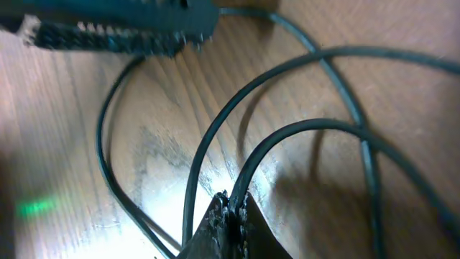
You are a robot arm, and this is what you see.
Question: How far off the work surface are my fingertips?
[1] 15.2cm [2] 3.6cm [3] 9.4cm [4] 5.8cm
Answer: 2

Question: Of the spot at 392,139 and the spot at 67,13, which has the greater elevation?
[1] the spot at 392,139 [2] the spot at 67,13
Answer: 2

